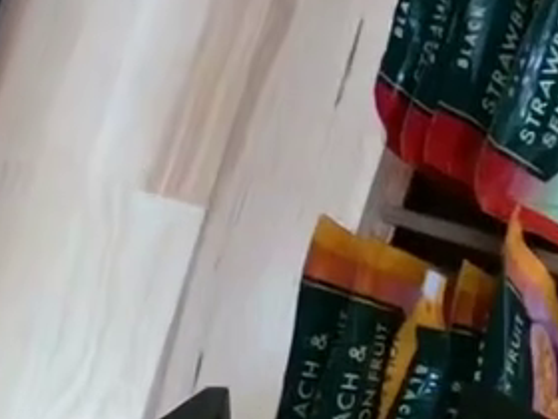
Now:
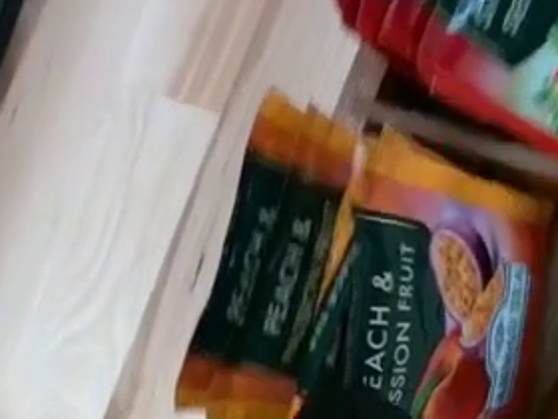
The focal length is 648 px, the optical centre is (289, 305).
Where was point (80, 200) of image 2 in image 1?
[56, 305]
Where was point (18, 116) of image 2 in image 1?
out of view
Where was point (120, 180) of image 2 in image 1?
[100, 282]
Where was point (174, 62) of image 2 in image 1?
[149, 155]
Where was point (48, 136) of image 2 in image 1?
[13, 238]
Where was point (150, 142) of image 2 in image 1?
[130, 240]
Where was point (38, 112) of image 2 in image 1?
out of view
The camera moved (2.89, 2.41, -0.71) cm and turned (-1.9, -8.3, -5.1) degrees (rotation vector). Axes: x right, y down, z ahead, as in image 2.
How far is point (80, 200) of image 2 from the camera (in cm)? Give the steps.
Same point in image 1: (56, 305)
Lens distortion: small
Without the rotation = (56, 305) rotated by (1.9, 8.3, 5.1) degrees = (159, 268)
Shift in x = 159 − 80 = 79 px
Pixels from centre = 159 − 289 = -130 px
Depth = (focal length × move right − pixels from centre × move ahead) ÷ shift = (648 × 2.89 − (-130) × (-0.71)) ÷ 79 = (1872.72 − 92.3) ÷ 79 = 1780.42 ÷ 79 = 22.5 cm
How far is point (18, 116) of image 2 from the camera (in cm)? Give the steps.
Same point in image 1: out of view, so can't triangulate
Depth by eye ≈ 23.5 cm
